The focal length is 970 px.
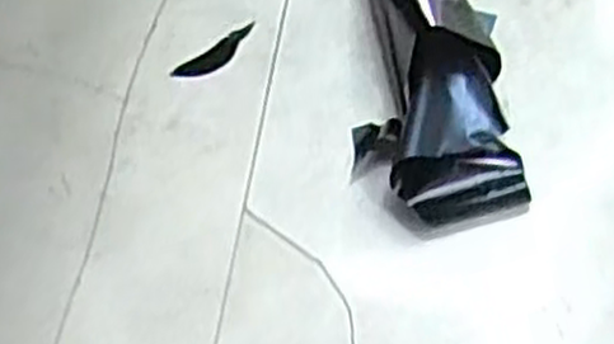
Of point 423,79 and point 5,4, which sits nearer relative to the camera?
point 423,79

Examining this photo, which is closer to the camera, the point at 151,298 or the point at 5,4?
the point at 151,298

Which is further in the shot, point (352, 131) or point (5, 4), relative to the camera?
point (5, 4)

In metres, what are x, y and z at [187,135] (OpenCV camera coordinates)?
(-0.098, -0.030, 0.814)

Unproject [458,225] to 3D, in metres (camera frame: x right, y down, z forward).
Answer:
(0.117, 0.041, 0.747)

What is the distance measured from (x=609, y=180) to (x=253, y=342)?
1.023 ft

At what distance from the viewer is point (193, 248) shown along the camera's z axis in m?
0.769

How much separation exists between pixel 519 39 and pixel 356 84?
148 mm

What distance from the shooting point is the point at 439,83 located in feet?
2.550

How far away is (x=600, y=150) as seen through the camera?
2.560 feet

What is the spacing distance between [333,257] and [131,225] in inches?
6.43

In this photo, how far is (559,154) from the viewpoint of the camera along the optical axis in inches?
31.12

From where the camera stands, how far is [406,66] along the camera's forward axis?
789 millimetres

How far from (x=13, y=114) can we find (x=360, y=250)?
314 mm

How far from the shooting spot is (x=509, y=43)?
830 millimetres

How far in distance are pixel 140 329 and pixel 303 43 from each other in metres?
0.277

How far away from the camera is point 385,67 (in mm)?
806

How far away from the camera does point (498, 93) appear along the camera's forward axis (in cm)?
81.3

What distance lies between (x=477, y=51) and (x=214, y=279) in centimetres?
28.1

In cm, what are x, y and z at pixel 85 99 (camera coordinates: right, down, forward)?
(-18.5, -6.1, 83.5)

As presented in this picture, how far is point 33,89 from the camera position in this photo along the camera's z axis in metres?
0.842
